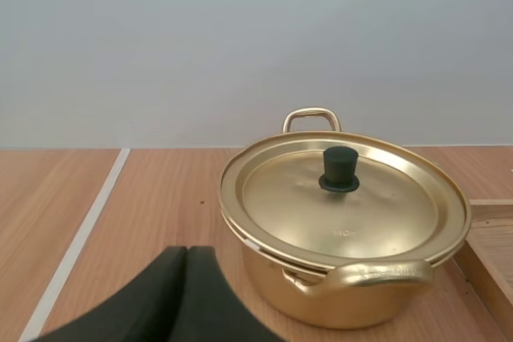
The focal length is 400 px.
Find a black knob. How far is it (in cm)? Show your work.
Pixel: (339, 171)
Opposite edges: (338, 146), (338, 191)
Size in the image = 191 − 146 = 45 px
Physical size ≈ 3.2 cm
Distance from the camera = focal length × physical size ÷ size in the image = 400 × 3.2 ÷ 45 = 28.4 cm
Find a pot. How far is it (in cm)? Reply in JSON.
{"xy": [327, 292], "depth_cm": 21.7}
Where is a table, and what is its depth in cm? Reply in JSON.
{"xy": [1, 226], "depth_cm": 36.6}
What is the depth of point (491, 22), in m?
0.41
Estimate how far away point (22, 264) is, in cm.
32.1
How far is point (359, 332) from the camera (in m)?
0.26
